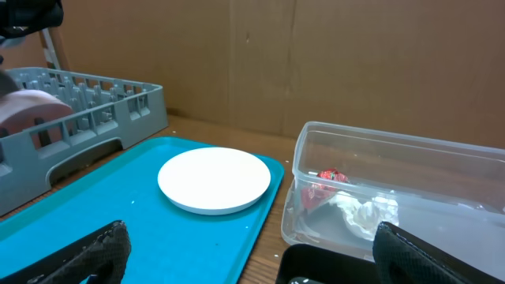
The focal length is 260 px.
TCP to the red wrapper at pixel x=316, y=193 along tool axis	17.8 cm
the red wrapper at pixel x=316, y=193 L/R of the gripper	Right
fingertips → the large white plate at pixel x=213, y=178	35.6 cm
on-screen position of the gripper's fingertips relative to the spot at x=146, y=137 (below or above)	Below
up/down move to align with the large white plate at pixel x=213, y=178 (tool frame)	17.3 cm down
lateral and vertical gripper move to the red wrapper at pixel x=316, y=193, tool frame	7.7 cm right / 11.1 cm down
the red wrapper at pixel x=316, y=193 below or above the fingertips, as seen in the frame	Above
